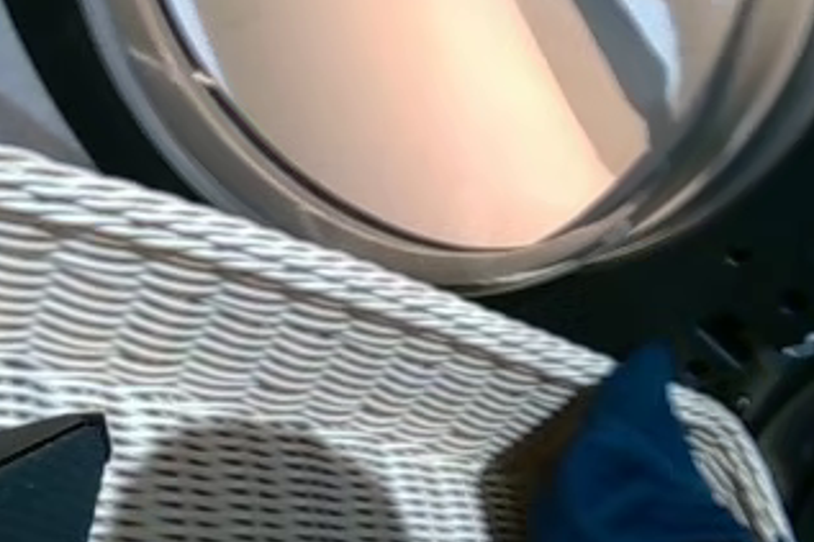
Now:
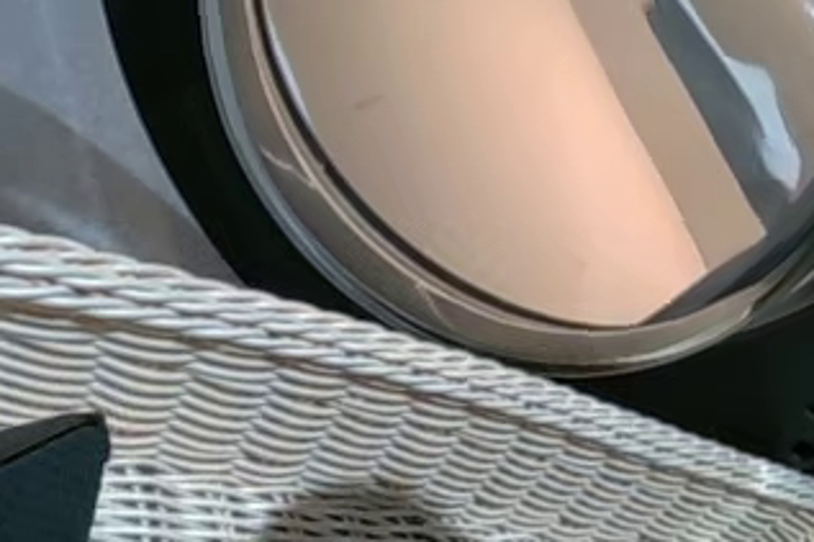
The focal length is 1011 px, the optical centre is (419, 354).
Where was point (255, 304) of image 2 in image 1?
[118, 192]
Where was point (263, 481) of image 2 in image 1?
[140, 380]
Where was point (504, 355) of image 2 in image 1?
[392, 266]
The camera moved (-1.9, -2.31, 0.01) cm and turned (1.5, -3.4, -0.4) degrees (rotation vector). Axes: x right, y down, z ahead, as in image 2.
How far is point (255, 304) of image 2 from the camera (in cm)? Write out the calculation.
Match in image 1: (118, 192)
Lens distortion: small
Corrected for the turn = (118, 192) rotated by (-1.5, 3.4, 0.4) degrees = (184, 220)
Disparity in y = 220 − 304 = -84 px
Pixels from centre = 220 − 354 = -134 px
Depth = (focal length × move down − pixels from centre × move ahead) / disparity = (1011 × (-2.31) − (-134) × 0.01) / (-84) = (-2335.41 − (-1.34)) / (-84) = -2334.07 / (-84) = 27.8 cm
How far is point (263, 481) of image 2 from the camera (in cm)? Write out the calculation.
Match in image 1: (140, 380)
Lens distortion: small
Corrected for the turn = (140, 380) rotated by (-1.5, 3.4, 0.4) degrees = (203, 404)
Disparity in y = 404 − 481 = -77 px
Pixels from centre = 404 − 354 = 50 px
Depth = (focal length × move down − pixels from centre × move ahead) / disparity = (1011 × (-2.31) − 50 × 0.01) / (-77) = (-2335.41 − 0.5) / (-77) = -2335.91 / (-77) = 30.3 cm
